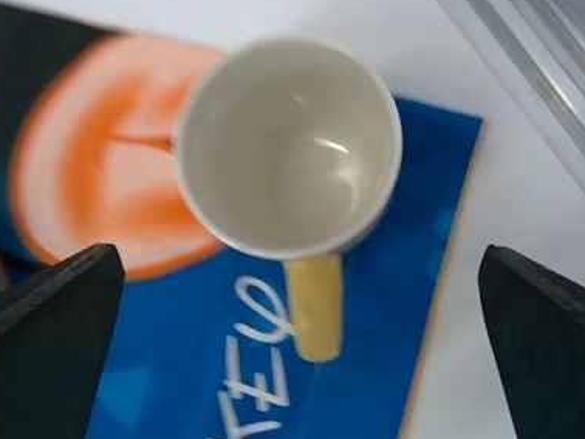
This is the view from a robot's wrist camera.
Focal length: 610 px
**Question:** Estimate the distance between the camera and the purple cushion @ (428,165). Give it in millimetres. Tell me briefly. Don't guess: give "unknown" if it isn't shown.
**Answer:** unknown

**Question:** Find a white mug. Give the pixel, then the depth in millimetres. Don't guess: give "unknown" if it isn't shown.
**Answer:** (290,147), 308 mm

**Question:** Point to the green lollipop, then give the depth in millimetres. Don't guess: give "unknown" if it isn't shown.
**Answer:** unknown

